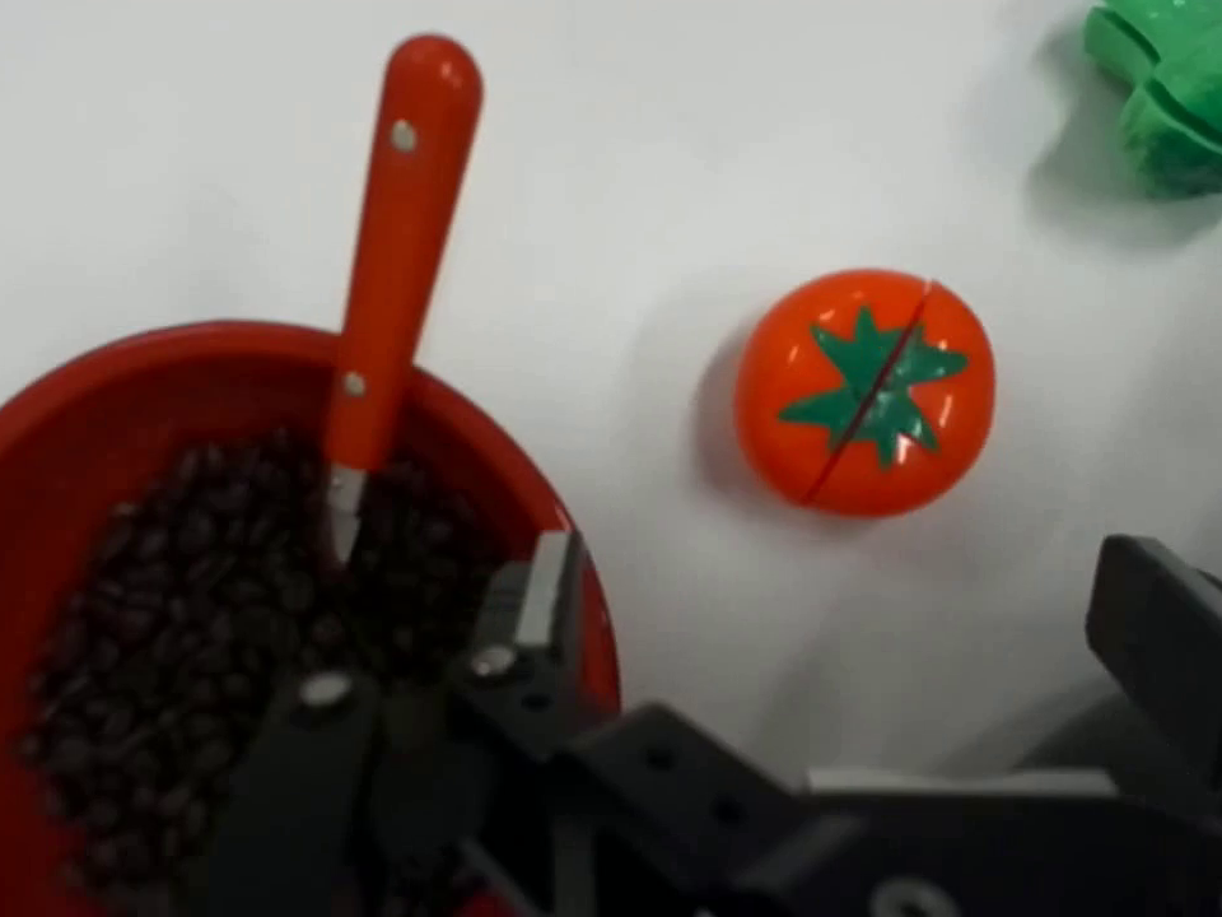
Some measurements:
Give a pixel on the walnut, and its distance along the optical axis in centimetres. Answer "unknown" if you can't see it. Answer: unknown
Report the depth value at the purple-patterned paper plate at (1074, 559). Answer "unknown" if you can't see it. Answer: unknown
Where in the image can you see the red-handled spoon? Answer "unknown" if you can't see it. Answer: (396, 254)
